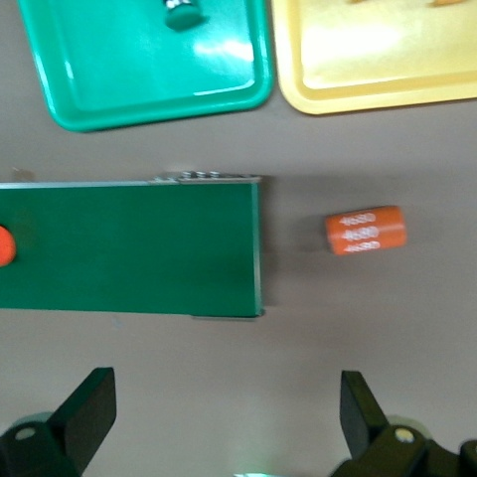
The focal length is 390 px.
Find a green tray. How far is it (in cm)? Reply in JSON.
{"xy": [113, 69], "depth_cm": 42.5}
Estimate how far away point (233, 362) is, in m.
0.54
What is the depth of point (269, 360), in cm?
52.9
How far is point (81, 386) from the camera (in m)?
0.13
